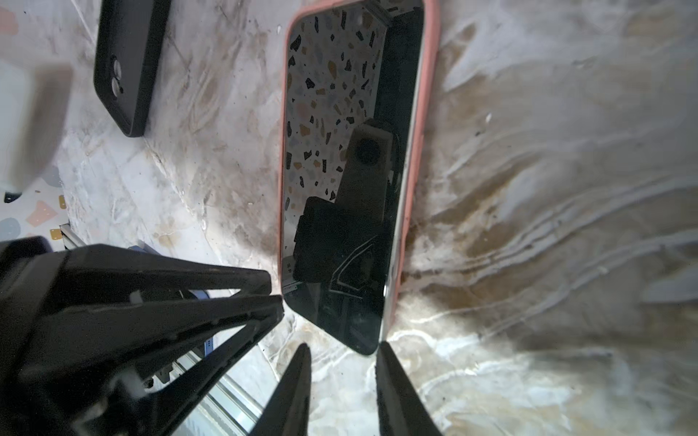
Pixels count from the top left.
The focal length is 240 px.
How much depth separates the point at 427,262 from the point at 233,383? Answer in cm. Just the number.
Answer:
11.7
distance from camera to the point at 531,76? Answer in cm. Just the number.
Answer:
8.3
Which of these is closer to the viewer: the point at 452,291 or the point at 558,248?
Answer:
point at 558,248
I'd like the distance from the camera to the point at 505,172. Answer in cm. Just the number.
Answer:
9.2
In this picture, how far from the camera is the point at 509,412? Answer in cm. Just the number.
Answer:
10.7
